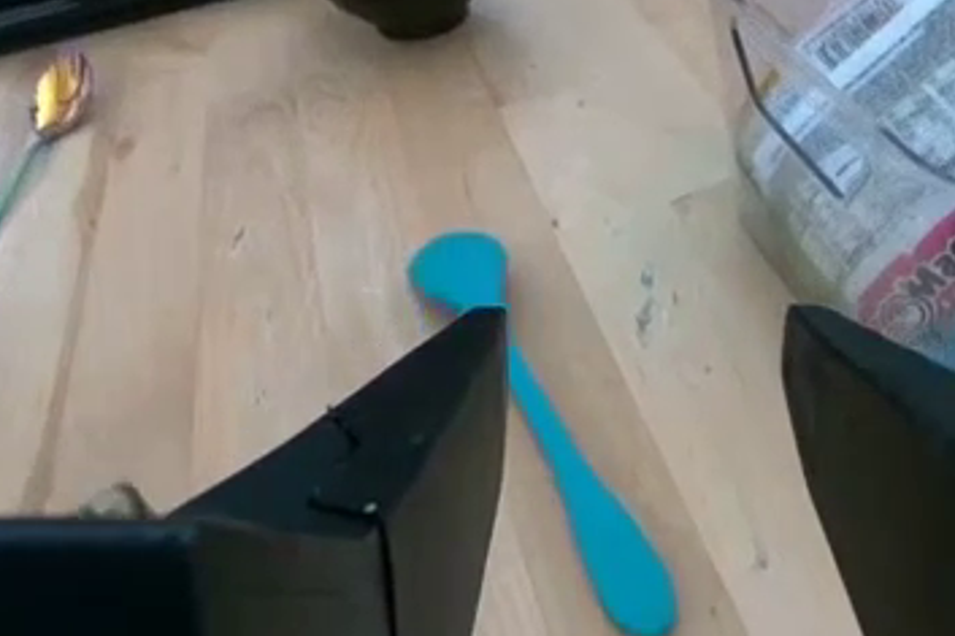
Input: Which way is the blue spoon @ column 550, row 442, left or right of the gripper jaws? Tell me briefly.
Output: Left, judging by the image.
Input: what's the forward distance to the blue spoon @ column 550, row 442 from the fingertips along the gripper's axis
Tell me briefly.
Output: Around 4.7 inches forward.
